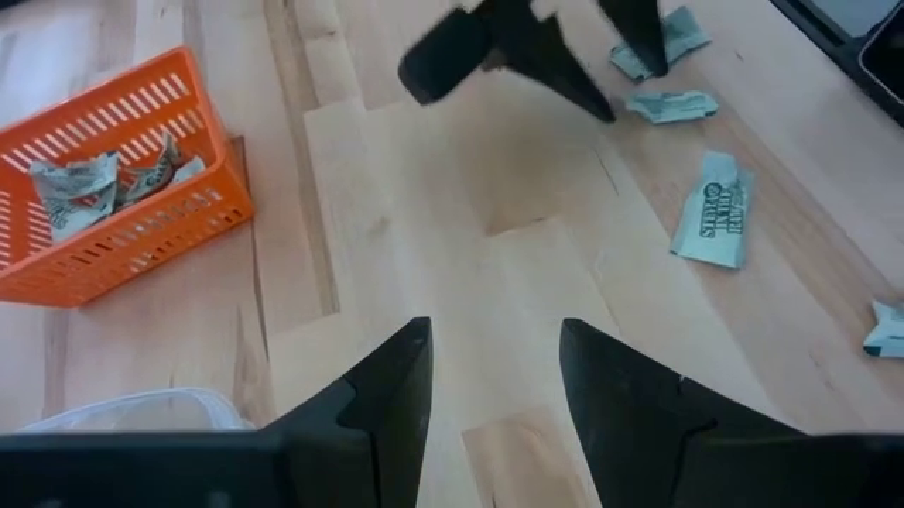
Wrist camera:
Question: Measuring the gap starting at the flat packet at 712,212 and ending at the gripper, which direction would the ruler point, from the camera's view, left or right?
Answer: left

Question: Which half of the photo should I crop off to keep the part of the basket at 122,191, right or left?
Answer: right

